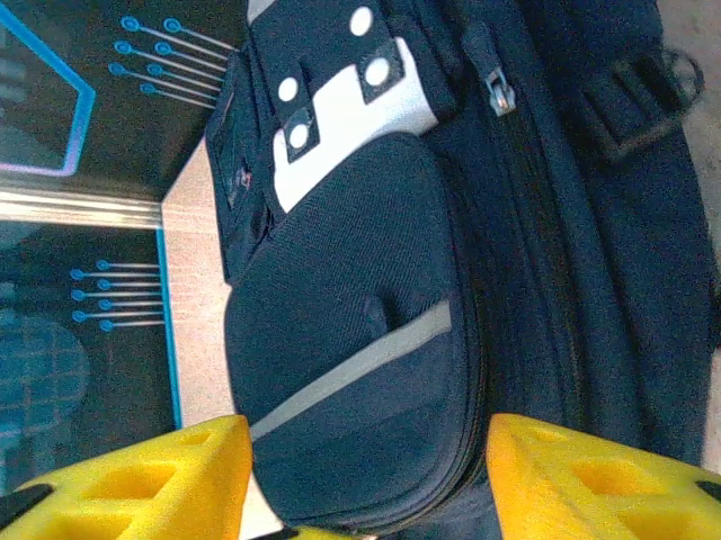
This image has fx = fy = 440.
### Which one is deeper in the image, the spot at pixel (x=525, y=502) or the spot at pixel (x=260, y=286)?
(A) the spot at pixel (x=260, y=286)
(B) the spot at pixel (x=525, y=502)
(A) the spot at pixel (x=260, y=286)

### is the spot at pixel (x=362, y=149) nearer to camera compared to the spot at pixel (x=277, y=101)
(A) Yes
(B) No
(A) Yes

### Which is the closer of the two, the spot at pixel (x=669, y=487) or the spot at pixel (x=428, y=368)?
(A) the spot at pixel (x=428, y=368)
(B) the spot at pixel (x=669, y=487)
(B) the spot at pixel (x=669, y=487)

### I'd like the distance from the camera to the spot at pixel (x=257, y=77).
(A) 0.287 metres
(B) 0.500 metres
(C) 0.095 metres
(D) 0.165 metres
(A) 0.287 metres

